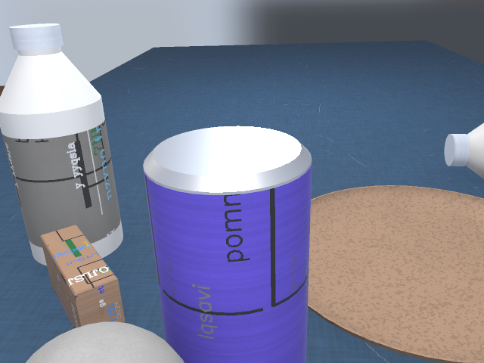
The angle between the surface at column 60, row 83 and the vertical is 33 deg.
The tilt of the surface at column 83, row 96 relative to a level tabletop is 57 deg.
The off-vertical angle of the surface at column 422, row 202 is 66 deg.
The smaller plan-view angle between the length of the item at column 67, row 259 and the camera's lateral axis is 55 deg.
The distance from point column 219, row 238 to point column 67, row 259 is 13.9 cm.
